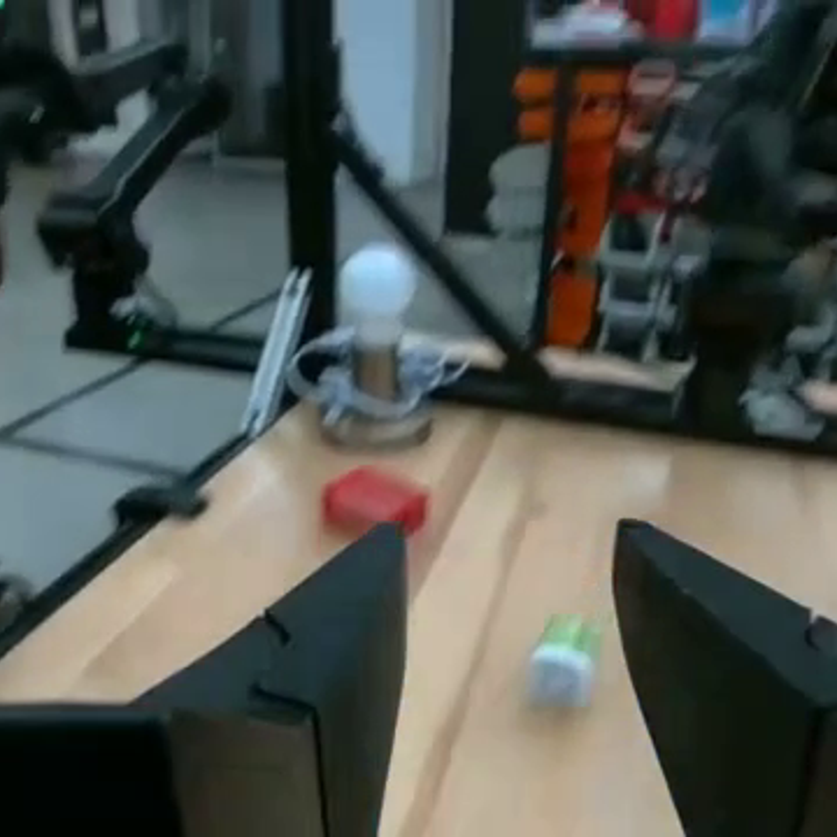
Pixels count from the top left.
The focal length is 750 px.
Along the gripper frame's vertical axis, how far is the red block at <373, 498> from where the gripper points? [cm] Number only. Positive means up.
-15.8
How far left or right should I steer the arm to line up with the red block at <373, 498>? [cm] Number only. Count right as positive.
-5.2
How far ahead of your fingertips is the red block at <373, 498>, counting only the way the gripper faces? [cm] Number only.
33.6
